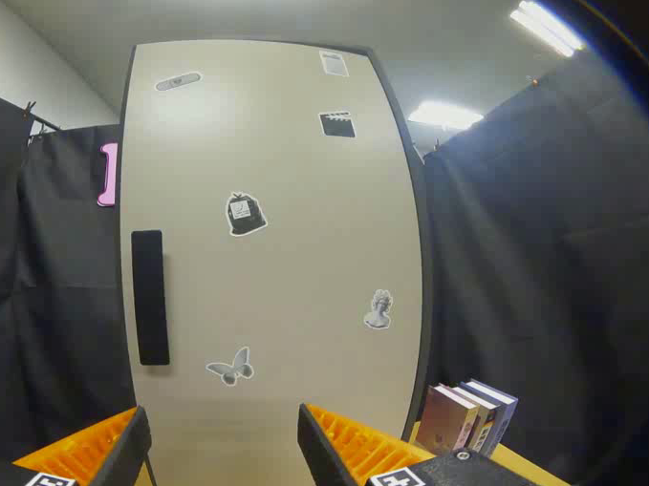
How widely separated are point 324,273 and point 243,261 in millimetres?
92

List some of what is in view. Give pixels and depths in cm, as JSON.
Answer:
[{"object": "cabinet", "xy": [267, 277], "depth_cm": 33.1}]

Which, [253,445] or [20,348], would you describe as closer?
[253,445]

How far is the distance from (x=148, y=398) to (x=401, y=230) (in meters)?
0.379

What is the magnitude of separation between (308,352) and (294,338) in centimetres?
2.6

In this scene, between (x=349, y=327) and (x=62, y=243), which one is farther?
(x=62, y=243)

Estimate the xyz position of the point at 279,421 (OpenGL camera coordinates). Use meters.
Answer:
(-0.038, -0.238, -0.309)

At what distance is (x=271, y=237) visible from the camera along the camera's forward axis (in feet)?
1.112

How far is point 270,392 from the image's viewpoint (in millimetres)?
312

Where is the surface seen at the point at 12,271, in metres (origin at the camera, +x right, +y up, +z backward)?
(-1.153, -0.085, -0.742)

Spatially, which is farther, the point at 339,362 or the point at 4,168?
the point at 4,168

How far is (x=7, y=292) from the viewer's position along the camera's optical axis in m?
0.691

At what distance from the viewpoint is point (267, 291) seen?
0.329 m

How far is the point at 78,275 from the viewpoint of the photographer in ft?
2.899

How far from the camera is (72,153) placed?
1.030m

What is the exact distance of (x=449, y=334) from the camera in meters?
1.050

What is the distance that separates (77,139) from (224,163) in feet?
4.289

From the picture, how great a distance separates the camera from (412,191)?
0.401 m
